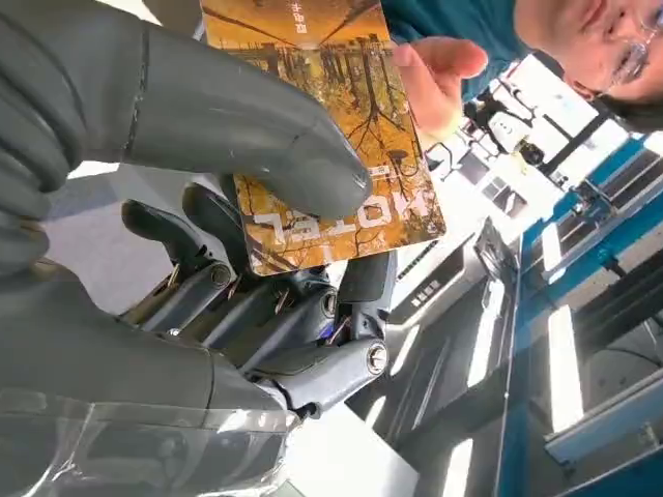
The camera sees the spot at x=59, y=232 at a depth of 212.0 centimetres.
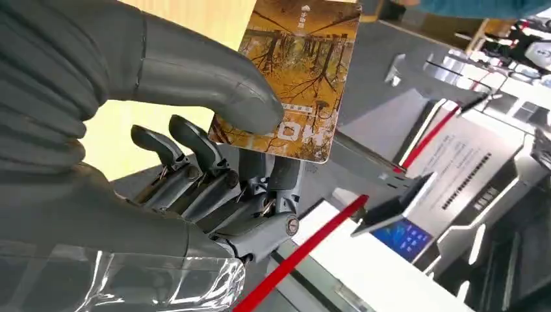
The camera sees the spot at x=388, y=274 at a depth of 310.2 centimetres.
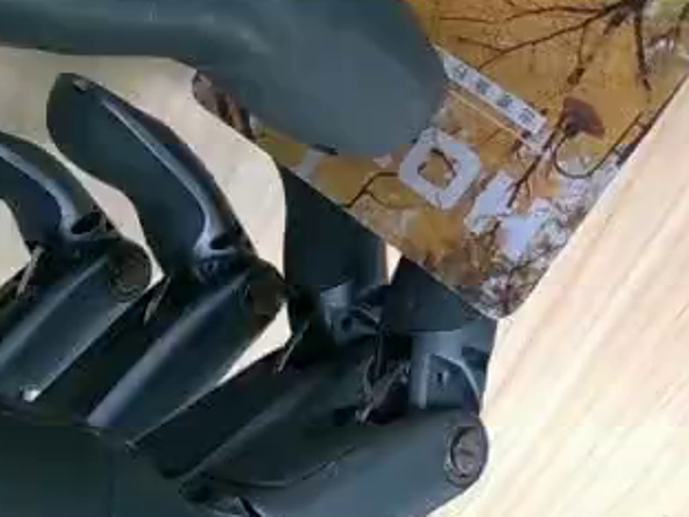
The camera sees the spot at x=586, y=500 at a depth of 26.3 centimetres.
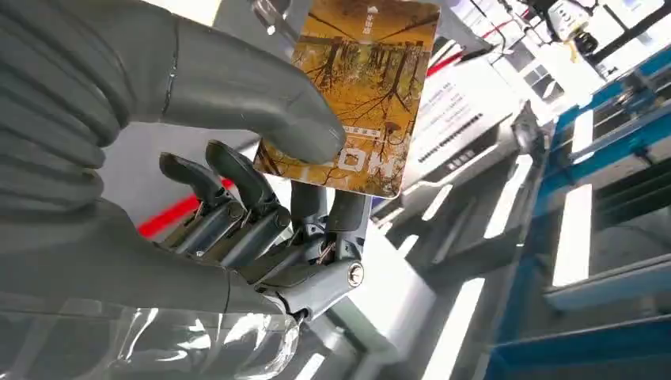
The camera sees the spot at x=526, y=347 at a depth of 209.5 centimetres.
